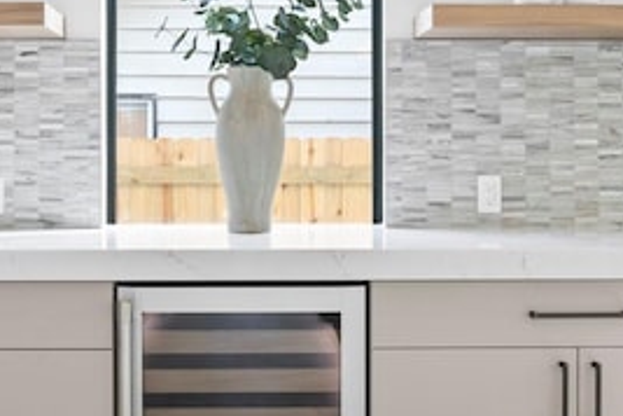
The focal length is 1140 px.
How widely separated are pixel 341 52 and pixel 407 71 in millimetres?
243

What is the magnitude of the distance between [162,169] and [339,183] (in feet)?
1.65

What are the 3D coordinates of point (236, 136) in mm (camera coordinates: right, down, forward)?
(-180, -172, 2747)

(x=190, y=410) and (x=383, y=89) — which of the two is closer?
(x=190, y=410)

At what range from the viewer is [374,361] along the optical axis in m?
2.43

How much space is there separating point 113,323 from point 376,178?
1084mm

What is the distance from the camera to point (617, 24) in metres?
2.80

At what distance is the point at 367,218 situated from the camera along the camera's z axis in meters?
3.26

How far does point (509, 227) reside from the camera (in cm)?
307

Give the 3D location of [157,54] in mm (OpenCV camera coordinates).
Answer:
(-439, -435, 3230)

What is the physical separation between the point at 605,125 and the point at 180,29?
3.96ft

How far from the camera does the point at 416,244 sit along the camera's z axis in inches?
101

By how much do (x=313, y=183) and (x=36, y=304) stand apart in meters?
1.06

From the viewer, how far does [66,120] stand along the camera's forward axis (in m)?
3.07

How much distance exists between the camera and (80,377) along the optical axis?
2419 millimetres

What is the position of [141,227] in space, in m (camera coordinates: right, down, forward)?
(-0.46, 0.05, 3.08)

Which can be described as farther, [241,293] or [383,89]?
[383,89]

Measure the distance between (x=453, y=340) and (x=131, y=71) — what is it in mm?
1315

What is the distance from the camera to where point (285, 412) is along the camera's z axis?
2.45 metres

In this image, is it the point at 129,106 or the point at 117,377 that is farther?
the point at 129,106

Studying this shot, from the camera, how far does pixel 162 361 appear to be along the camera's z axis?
7.96 feet
